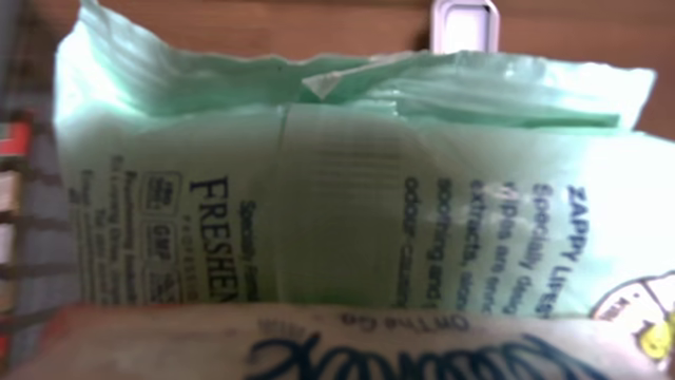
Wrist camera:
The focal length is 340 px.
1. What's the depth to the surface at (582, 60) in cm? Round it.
56
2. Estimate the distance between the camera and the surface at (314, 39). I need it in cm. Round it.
53
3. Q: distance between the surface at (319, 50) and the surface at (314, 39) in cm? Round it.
2
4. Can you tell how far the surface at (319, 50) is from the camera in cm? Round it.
53
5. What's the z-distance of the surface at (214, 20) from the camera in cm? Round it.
52
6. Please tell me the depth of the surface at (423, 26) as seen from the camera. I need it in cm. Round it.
55
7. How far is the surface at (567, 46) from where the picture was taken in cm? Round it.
57
